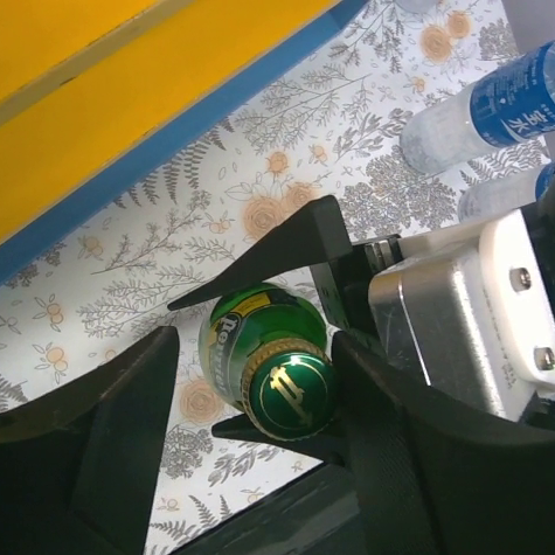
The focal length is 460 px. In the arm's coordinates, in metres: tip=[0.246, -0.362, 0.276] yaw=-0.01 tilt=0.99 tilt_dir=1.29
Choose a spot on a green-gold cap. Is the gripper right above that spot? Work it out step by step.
Green-gold cap: at (290, 382)
Where the gripper would land: (251, 340)
Error right in the picture ≈ 0.000 m
Error up in the picture ≈ -0.010 m
Picture right, in the arm's axes = (cos(yaw), sin(yaw)) = (cos(-0.01), sin(-0.01)) = (1.000, -0.010)
Picture up, in the arm's axes = (-sin(yaw), cos(yaw)) = (0.010, 1.000)
Move = error right × picture right + error up × picture up = 0.000 × (1.000, -0.010) + (-0.010) × (0.010, 1.000) = (0.000, -0.010) m
Target = tip + move = (0.246, -0.362) + (0.000, -0.010) = (0.246, -0.372) m
Distance to move = √(0.000² + (-0.010)²) = 0.010 m
Lined up (within 0.02 m)? 0.010 < 0.02, so yes
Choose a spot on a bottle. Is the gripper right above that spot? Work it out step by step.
Bottle: at (541, 92)
Where the gripper would land: (251, 340)
Error right in the picture ≈ 0.251 m
Error up in the picture ≈ 0.167 m
Picture right, in the arm's axes = (cos(yaw), sin(yaw)) = (cos(-0.01), sin(-0.01)) = (1.000, -0.010)
Picture up, in the arm's axes = (-sin(yaw), cos(yaw)) = (0.010, 1.000)
Move = error right × picture right + error up × picture up = 0.251 × (1.000, -0.010) + 0.167 × (0.010, 1.000) = (0.253, 0.164) m
Target = tip + move = (0.246, -0.362) + (0.253, 0.164) = (0.499, -0.198) m
Distance to move = √(0.253² + 0.164²) = 0.302 m
Lined up (within 0.02 m)? 0.302 ≥ 0.02, so no
